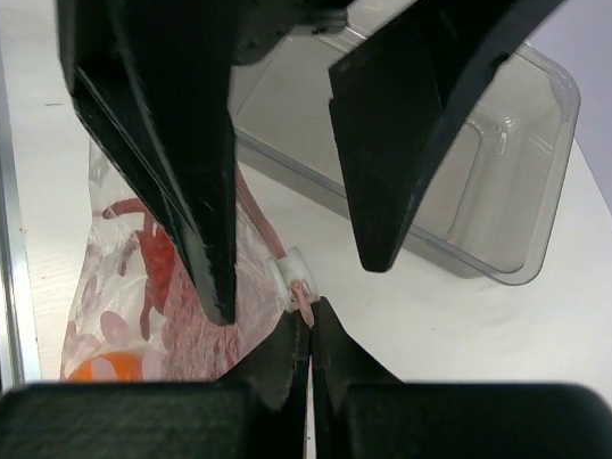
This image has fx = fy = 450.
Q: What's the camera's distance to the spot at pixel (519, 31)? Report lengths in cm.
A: 10.6 cm
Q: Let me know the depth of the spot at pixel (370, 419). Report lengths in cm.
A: 3.2 cm
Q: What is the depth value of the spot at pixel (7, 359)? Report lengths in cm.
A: 38.5 cm
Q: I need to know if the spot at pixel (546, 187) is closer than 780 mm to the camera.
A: yep
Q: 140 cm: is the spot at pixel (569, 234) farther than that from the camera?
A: nope
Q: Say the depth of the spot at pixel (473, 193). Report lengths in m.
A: 0.558 m
